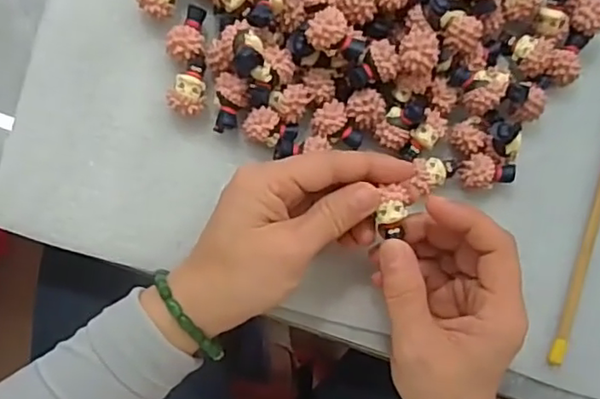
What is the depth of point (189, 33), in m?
0.322
